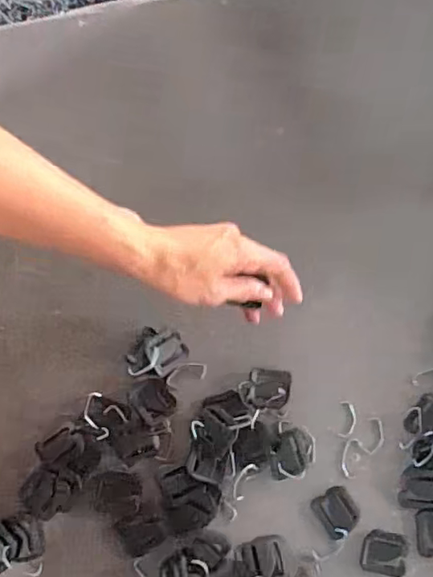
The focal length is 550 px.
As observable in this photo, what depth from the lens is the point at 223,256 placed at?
1.256 feet

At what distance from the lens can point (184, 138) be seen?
1.832 ft

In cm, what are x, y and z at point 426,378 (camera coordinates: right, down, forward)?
(19.6, 8.5, 50.5)

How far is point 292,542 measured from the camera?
1.515ft

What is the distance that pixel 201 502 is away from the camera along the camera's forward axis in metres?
0.464

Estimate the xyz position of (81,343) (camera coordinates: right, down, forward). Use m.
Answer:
(-0.129, 0.053, 0.523)

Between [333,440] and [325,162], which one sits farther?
[325,162]

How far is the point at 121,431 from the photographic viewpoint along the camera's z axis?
0.478 meters

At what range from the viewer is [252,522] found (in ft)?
1.526

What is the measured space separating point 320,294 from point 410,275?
90 millimetres

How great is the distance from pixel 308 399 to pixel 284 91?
0.977ft

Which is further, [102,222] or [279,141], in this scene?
[279,141]

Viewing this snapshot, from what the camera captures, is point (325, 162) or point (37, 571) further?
point (325, 162)

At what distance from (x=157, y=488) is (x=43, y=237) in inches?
9.75

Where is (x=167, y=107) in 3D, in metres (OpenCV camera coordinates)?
(-0.048, -0.176, 0.555)

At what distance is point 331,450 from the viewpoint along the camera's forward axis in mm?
484

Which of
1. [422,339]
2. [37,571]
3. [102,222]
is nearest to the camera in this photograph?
[102,222]

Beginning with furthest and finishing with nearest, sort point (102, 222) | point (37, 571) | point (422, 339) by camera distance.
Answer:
point (422, 339) → point (37, 571) → point (102, 222)

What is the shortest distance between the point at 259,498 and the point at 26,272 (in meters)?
0.297

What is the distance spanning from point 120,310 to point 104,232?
0.187 metres

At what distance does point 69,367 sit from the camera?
0.520 metres

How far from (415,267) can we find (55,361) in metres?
0.360

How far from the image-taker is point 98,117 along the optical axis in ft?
1.813
